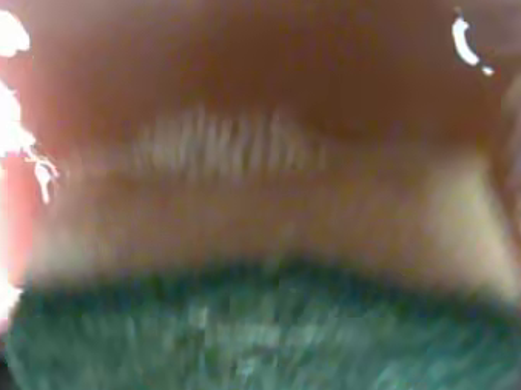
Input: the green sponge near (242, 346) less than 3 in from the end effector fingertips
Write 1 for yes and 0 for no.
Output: 1
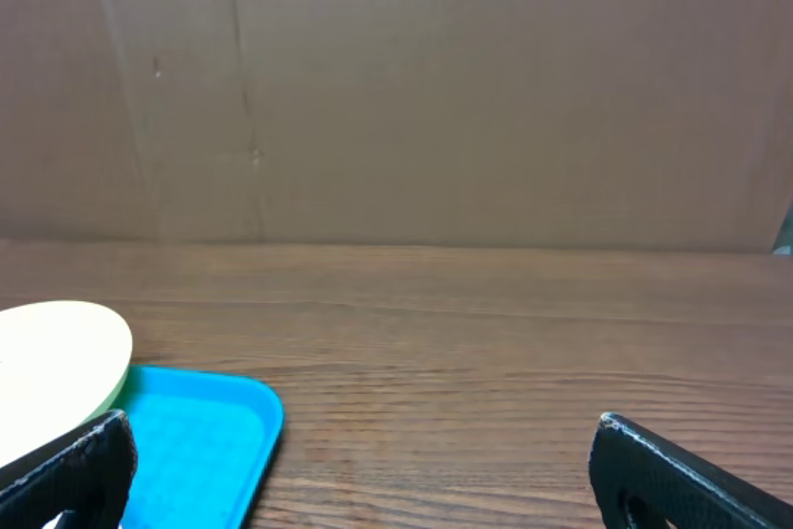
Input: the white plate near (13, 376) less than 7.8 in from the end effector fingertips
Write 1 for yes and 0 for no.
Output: 0
